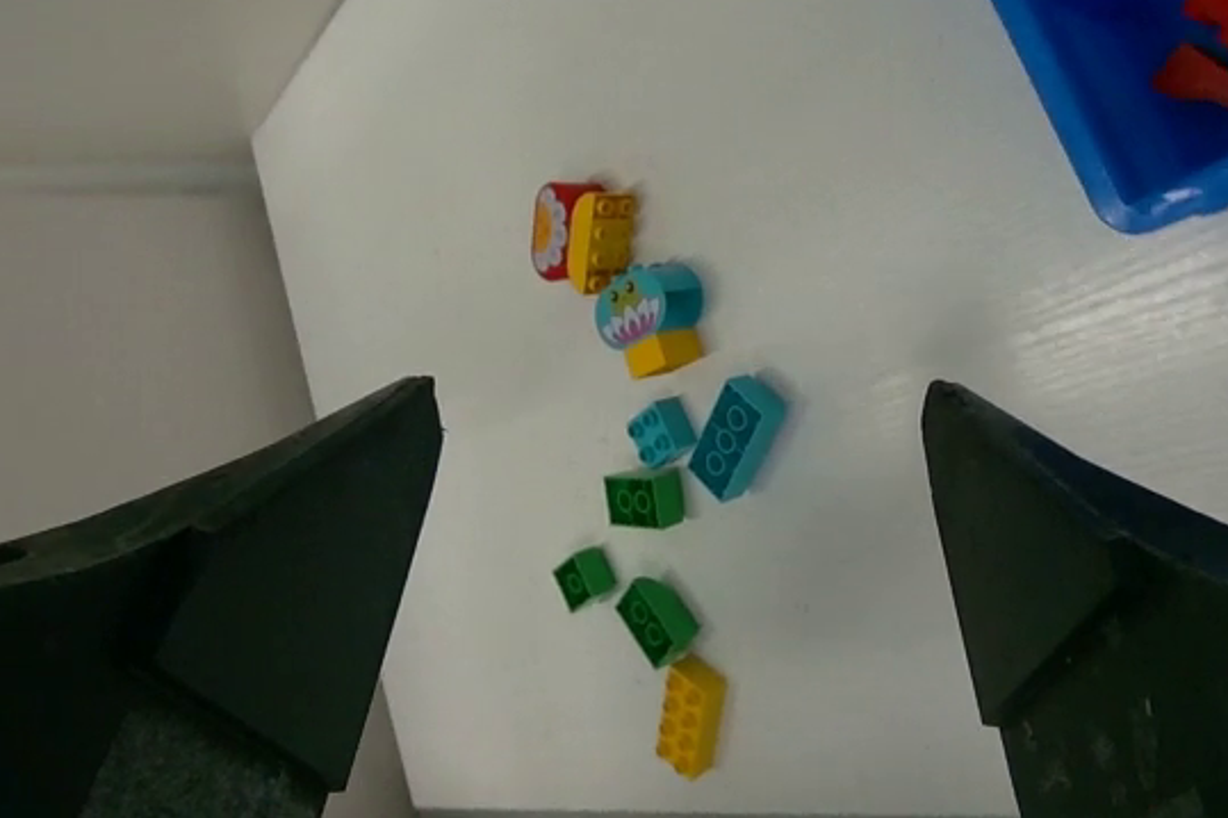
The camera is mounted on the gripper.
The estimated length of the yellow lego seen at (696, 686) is 6.9 cm.
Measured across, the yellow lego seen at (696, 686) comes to 3.5 cm.
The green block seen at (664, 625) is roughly 4.9 cm across.
